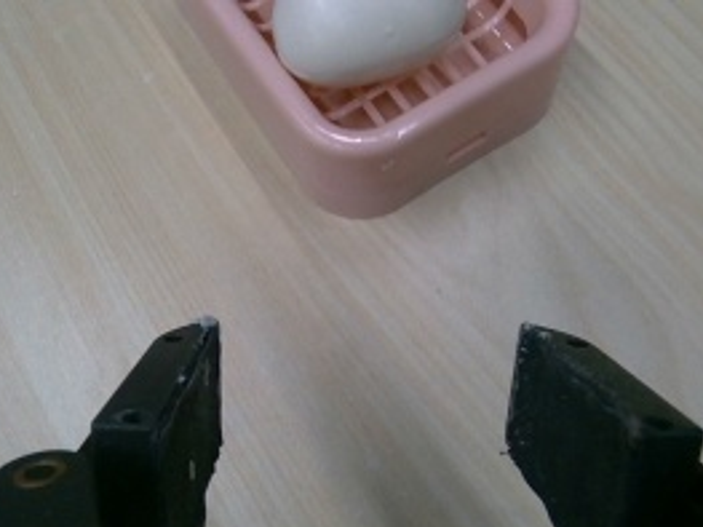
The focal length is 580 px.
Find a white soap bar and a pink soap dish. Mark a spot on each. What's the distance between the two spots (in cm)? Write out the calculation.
White soap bar: at (351, 44), depth ~ 14.4 cm
Pink soap dish: at (370, 140), depth ~ 14.5 cm
Gap in the image plane ~ 2.4 cm
Depth gap = 14.5 - 14.4 = 0.1 cm
Total distance = sqrt(gap in the image plane**2 + depth gap**2) = sqrt(2.4**2 + 0.1**2) = 2.4 cm
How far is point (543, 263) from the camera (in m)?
0.169
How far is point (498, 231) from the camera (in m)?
0.172
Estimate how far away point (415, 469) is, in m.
0.155
